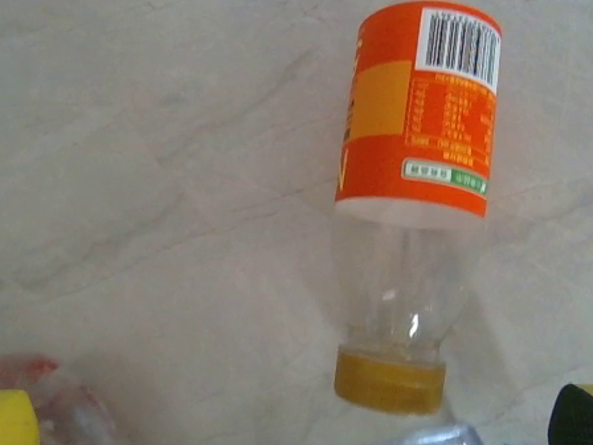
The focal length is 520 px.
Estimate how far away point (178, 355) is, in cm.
23.5
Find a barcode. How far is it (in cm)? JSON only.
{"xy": [457, 44], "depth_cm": 18.6}
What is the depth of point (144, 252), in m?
0.250
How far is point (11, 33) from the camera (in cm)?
29.8
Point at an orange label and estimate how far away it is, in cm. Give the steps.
Location: (418, 137)
Edge pixels: (411, 198), (432, 1)
Size in pixels = √((432 − 411)² + (198 − 1)²) = 198 px
True size ≈ 7.4 cm
Depth = focal length × true size / size in pixels = 520 × 7.4 / 198 = 19.4 cm
